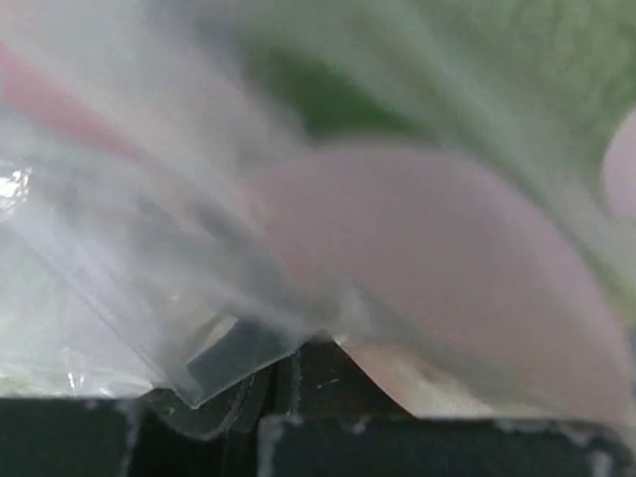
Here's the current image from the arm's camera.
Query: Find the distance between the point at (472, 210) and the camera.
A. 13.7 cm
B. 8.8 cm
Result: A. 13.7 cm
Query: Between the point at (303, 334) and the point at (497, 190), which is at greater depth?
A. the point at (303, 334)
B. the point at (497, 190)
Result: B. the point at (497, 190)
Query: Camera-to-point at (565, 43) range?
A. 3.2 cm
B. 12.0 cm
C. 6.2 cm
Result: B. 12.0 cm
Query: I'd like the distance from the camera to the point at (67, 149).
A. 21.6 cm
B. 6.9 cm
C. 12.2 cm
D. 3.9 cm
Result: C. 12.2 cm
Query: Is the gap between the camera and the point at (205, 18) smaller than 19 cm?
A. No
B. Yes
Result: B. Yes
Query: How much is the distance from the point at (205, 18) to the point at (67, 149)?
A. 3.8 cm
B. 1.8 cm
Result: A. 3.8 cm
